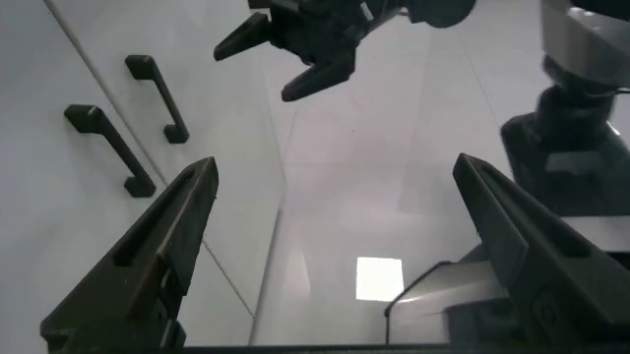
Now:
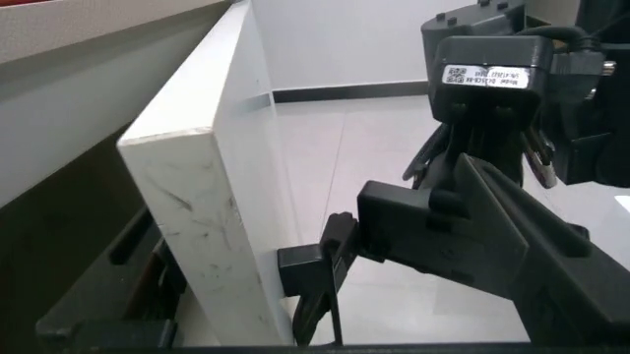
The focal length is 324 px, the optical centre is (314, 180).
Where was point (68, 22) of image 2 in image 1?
out of view
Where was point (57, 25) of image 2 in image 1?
out of view
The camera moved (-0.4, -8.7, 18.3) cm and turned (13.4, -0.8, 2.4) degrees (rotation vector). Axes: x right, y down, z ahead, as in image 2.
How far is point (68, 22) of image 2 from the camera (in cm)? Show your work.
Match in image 1: out of view, so can't triangulate
Estimated depth ~ 21.7 cm
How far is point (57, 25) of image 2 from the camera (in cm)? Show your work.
Match in image 1: out of view, so can't triangulate
Estimated depth ~ 20.9 cm
